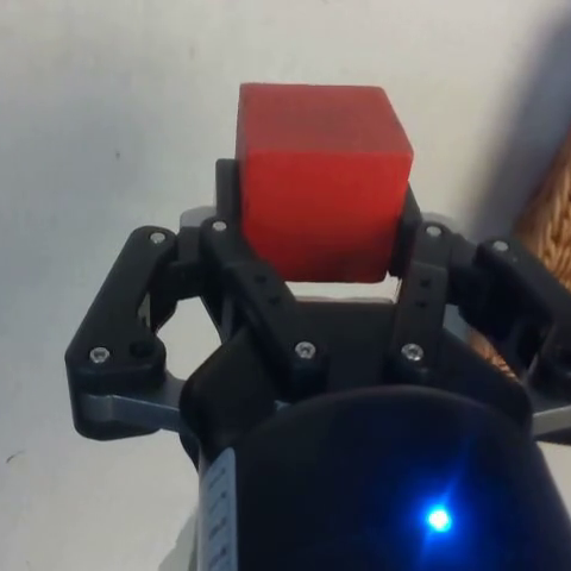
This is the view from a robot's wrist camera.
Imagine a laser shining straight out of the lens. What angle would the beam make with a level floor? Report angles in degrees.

52

